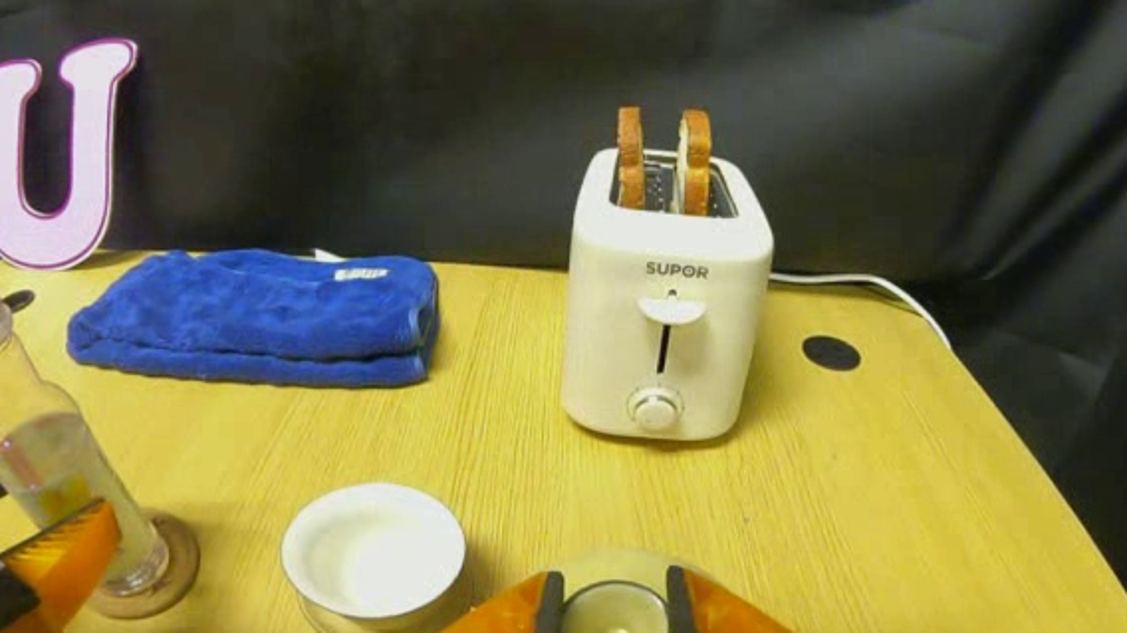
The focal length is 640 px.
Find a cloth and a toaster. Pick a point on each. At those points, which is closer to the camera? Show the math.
Cloth: pixel (258, 318), depth ≈ 47.4 cm
Toaster: pixel (671, 268), depth ≈ 36.1 cm
Depths: 36.1 < 47.4
Closer to the camera: toaster
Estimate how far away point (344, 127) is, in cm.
57.4
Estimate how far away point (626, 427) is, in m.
0.421
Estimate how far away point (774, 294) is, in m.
0.657
